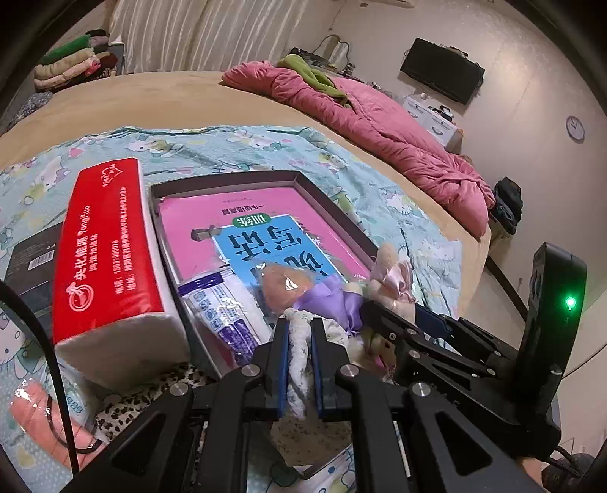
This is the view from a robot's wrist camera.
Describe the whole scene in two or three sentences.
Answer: The view is of a bedroom, with a bed covered partly by a light blue patterned sheet and a bunched pink quilt. A red and white pack stands beside a dark-rimmed box containing a pink and blue printed item, and a black gripper is in the foreground. Behind the bed are pale curtains, a stack of folded fabrics, a wall-mounted screen and a clock.
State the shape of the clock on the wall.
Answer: The clock is round.
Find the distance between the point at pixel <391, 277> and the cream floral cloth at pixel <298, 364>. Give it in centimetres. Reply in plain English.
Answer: About 10.2 cm, straight-line.
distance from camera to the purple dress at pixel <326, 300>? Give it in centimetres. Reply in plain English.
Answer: 16.4 cm, roughly.
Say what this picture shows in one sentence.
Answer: A black gripper holds a pale patterned cloth over a bed where a shallow box and several small items are laid out.
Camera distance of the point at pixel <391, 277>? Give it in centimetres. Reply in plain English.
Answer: That's 16.5 cm.
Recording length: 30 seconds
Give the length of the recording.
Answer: 30 seconds
